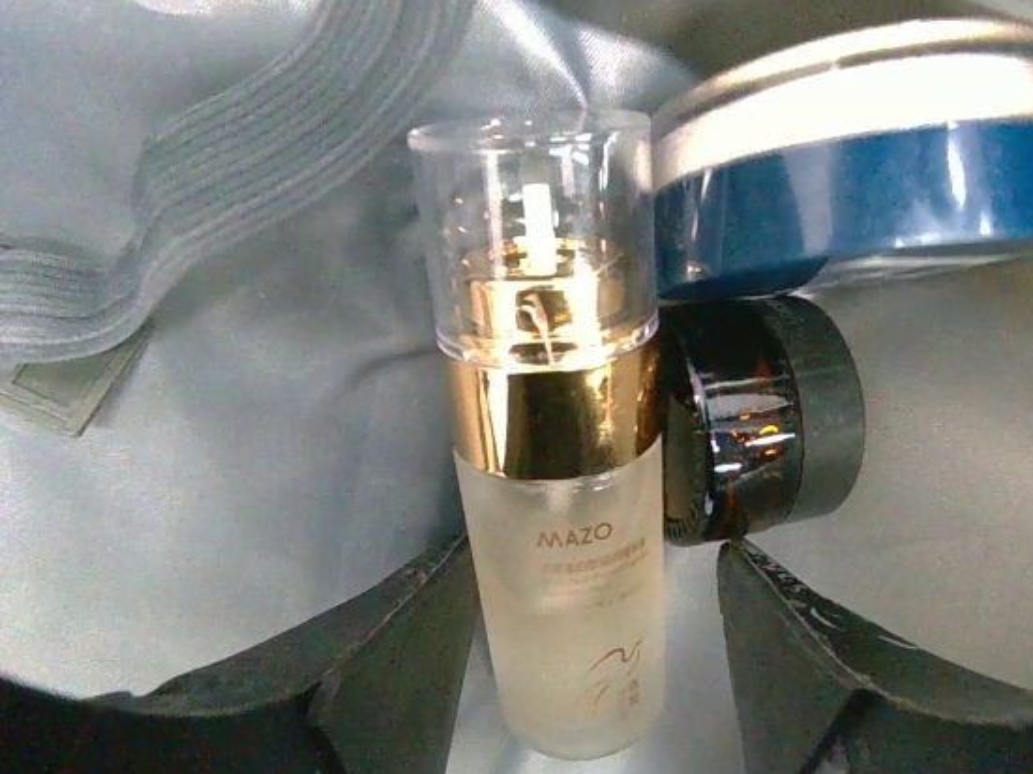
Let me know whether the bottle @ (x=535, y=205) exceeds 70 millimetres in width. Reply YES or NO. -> NO.
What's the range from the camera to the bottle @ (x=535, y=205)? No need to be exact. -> 10 centimetres.
